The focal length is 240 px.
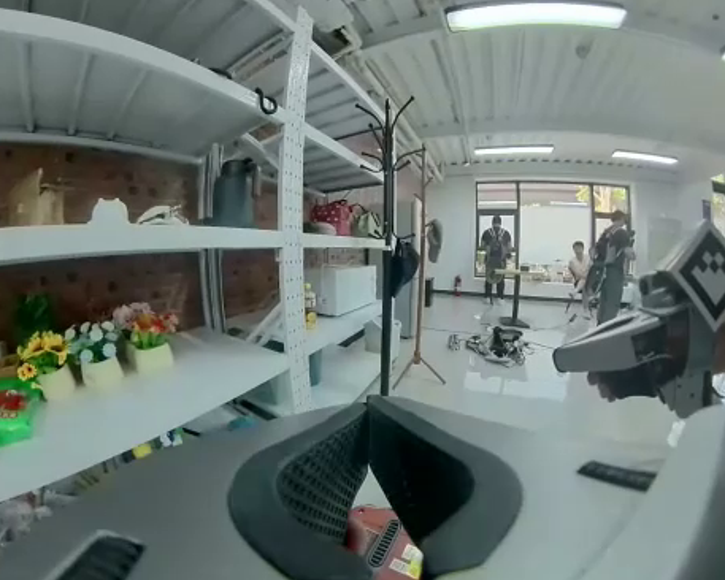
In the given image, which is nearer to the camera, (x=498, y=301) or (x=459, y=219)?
(x=498, y=301)

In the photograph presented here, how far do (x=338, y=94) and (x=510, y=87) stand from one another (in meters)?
2.32

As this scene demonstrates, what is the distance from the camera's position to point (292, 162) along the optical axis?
73.6cm

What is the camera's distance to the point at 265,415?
112.3 centimetres

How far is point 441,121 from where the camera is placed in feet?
9.51

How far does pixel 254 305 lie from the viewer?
4.646 ft

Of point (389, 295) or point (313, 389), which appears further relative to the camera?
point (313, 389)

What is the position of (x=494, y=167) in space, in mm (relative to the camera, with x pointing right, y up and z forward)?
(2733, 2565, 4287)

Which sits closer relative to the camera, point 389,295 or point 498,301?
point 389,295

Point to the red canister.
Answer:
(384, 572)

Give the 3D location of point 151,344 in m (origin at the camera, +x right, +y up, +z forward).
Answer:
(-0.654, -0.170, 0.595)

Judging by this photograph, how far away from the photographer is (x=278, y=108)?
635 millimetres

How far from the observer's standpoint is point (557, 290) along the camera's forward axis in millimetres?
4271

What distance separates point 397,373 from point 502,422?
0.85 meters

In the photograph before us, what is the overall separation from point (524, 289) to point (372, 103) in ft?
16.09

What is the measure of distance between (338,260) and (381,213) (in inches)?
28.16

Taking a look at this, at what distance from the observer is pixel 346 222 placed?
4.253 feet

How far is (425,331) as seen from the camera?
9.157 feet
